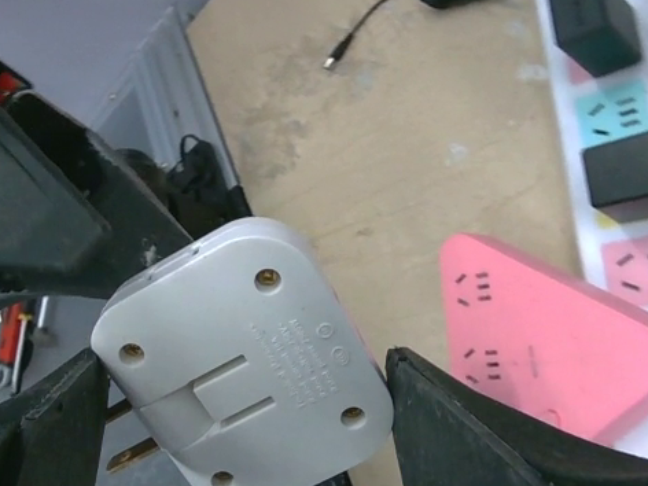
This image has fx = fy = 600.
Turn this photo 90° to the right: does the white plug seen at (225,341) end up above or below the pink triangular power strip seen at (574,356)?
Above.
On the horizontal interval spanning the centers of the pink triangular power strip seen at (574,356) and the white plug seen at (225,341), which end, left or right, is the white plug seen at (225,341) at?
Left.
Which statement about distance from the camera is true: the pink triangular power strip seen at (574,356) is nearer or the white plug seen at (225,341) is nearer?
The white plug is nearer.
